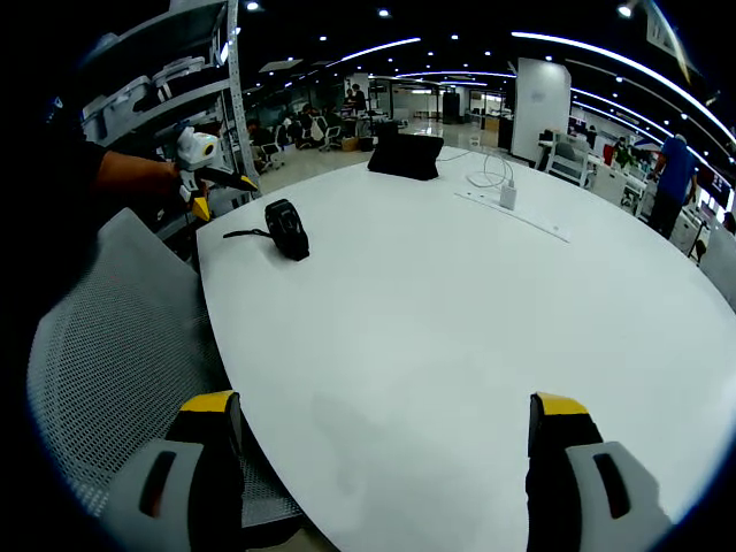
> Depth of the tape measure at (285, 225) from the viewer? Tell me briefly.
13.8in.
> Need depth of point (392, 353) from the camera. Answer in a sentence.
It's about 9.6in away.
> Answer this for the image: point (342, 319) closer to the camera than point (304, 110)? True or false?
True.
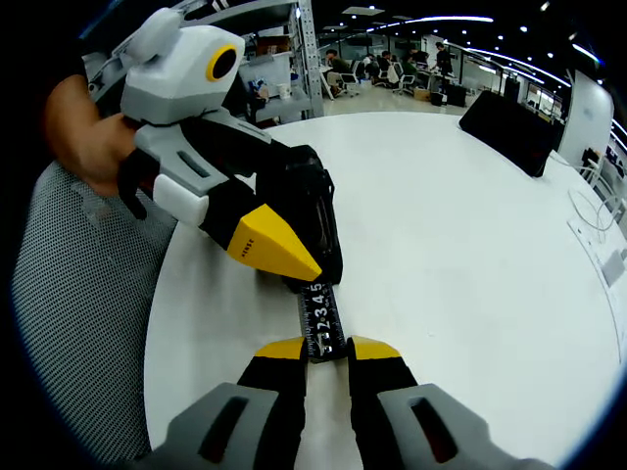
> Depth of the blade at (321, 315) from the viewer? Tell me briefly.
4.7in.
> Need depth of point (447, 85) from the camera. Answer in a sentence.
It's about 113.5in away.
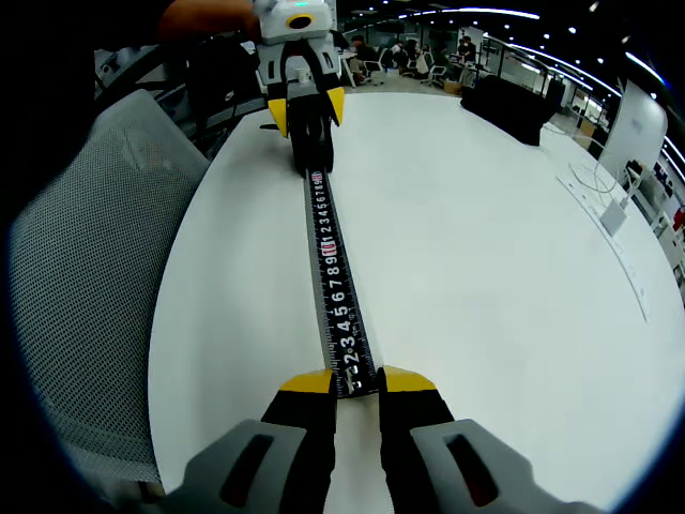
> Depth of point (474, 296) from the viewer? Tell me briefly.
5.9in.
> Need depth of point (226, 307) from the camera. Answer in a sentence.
It's about 6.0in away.
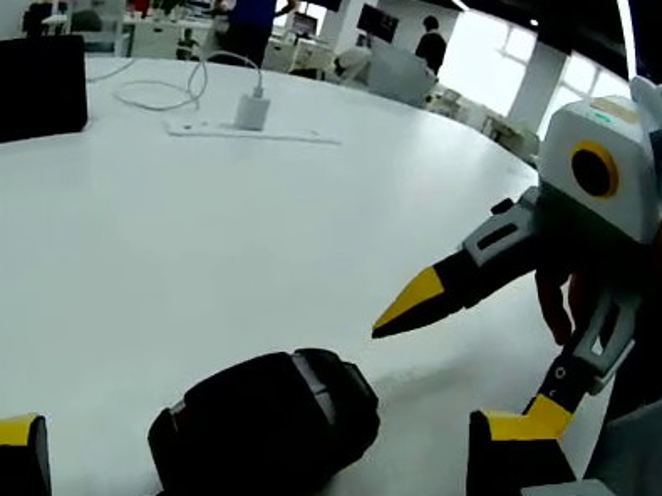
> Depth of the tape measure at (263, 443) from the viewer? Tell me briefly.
3.6in.
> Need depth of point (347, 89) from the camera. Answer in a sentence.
It's about 48.0in away.
